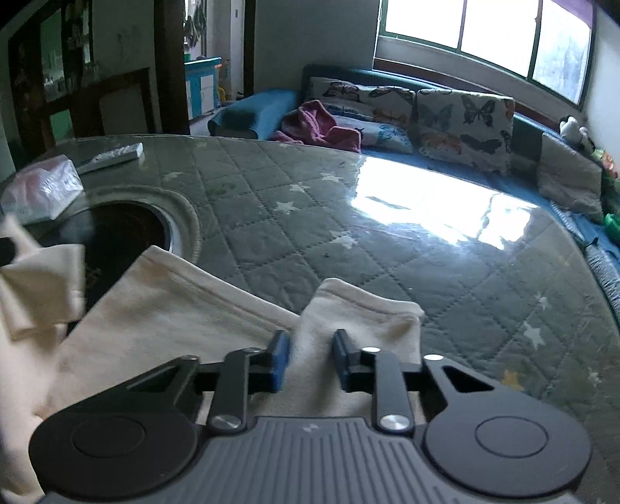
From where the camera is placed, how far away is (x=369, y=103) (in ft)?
4.468

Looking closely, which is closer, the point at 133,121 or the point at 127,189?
the point at 127,189

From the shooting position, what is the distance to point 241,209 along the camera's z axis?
0.285m

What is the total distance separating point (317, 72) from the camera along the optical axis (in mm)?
1436

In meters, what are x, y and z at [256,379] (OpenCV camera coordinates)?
(-0.018, 0.038, 0.092)

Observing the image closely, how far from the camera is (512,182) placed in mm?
1298

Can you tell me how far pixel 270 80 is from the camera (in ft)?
5.193

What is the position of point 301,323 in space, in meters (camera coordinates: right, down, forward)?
(-0.005, 0.034, 0.176)

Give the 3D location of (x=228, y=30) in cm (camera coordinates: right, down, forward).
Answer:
(-112.3, -327.7, 281.6)

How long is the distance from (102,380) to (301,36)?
6.380ft

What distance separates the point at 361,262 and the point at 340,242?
0.098ft

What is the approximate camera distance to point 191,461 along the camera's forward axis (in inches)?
1.72

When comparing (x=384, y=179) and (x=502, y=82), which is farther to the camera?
(x=502, y=82)

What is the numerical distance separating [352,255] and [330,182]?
134 mm

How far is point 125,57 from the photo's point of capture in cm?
150.3

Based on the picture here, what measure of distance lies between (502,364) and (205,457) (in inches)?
8.20

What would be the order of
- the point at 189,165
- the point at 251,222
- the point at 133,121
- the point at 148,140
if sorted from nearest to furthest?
the point at 251,222 < the point at 189,165 < the point at 148,140 < the point at 133,121

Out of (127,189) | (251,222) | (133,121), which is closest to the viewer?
(251,222)

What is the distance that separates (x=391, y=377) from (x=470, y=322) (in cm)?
15.8

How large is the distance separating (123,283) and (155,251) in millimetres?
39

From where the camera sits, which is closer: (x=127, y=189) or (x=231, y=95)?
(x=127, y=189)

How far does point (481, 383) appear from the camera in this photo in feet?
0.227

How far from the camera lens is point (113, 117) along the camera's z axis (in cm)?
181.9
